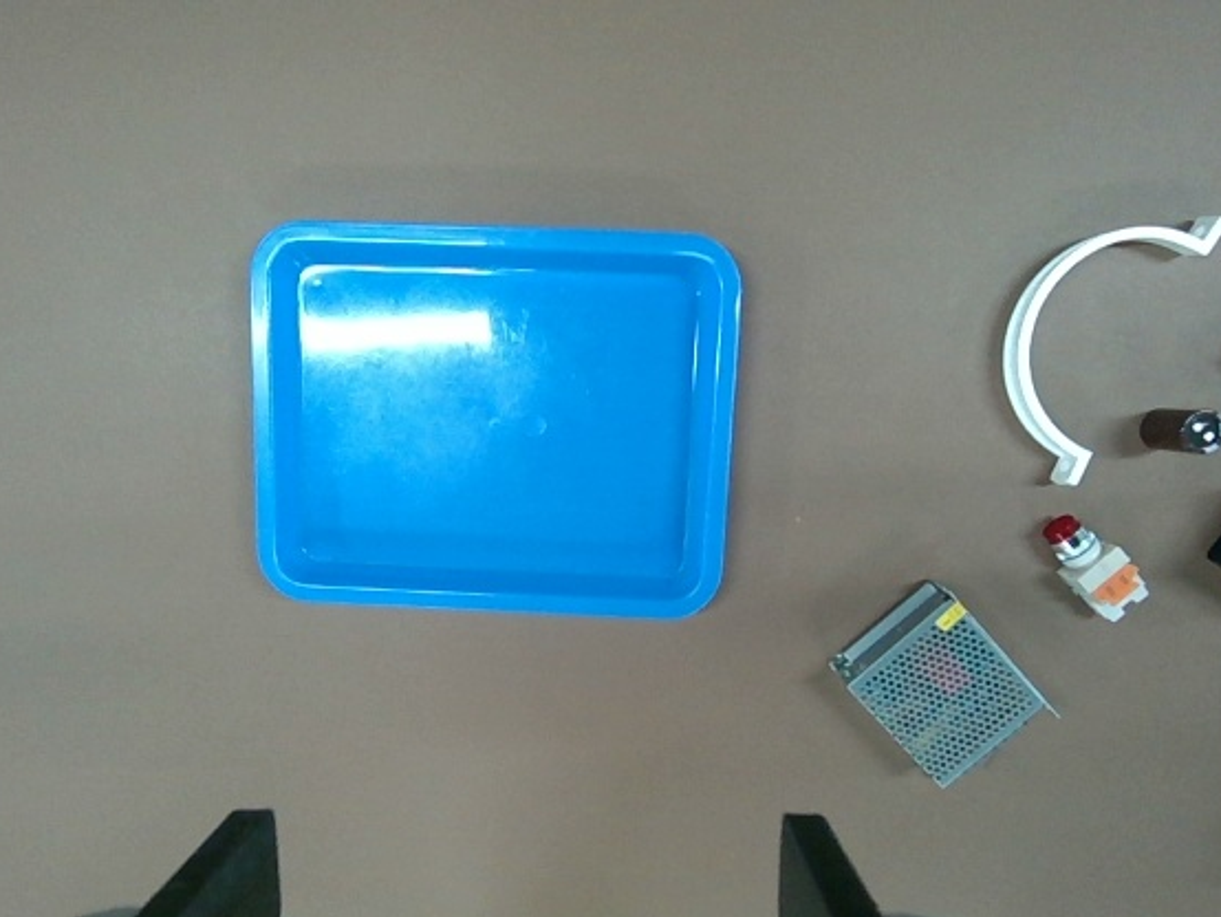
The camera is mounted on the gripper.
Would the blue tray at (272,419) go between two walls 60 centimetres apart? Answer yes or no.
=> Yes.
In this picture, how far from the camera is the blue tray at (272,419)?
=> Close to 600 millimetres.
